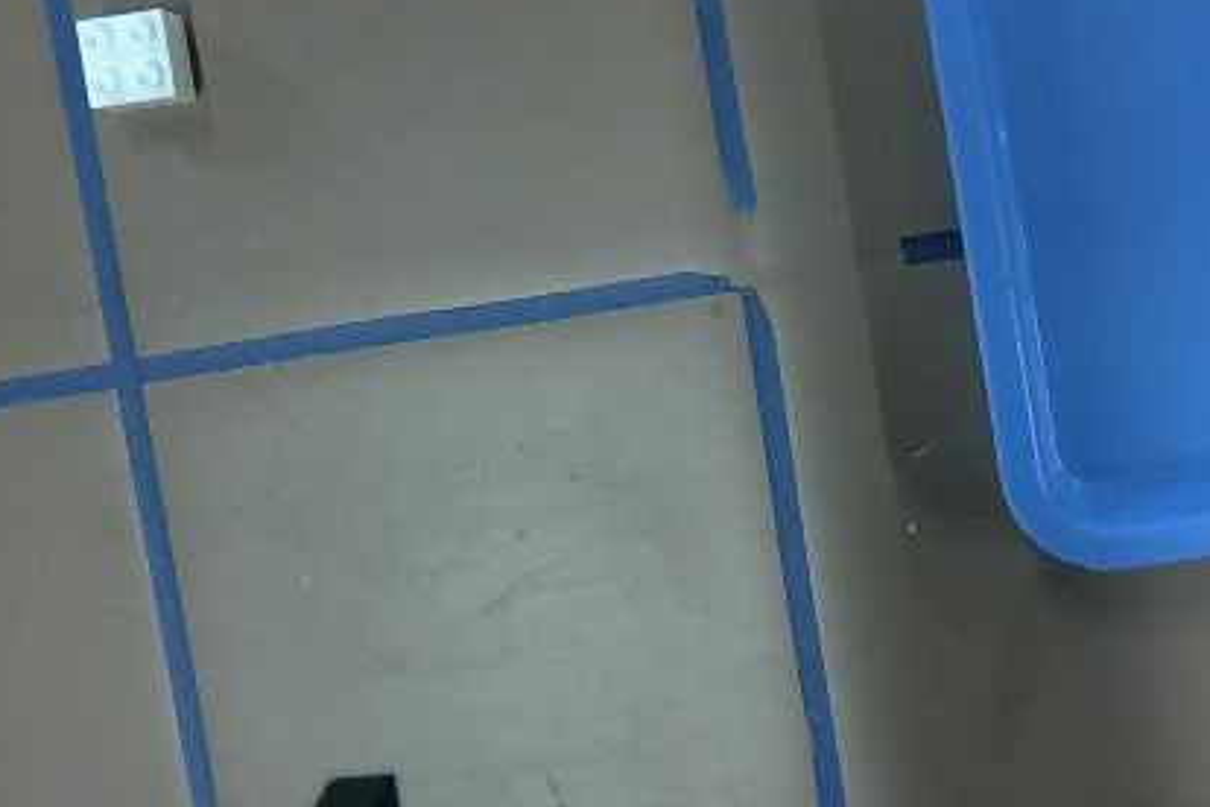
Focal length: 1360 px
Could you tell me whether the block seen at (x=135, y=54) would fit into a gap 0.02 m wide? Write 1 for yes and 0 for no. 0
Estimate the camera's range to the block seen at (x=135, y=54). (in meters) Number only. 0.494
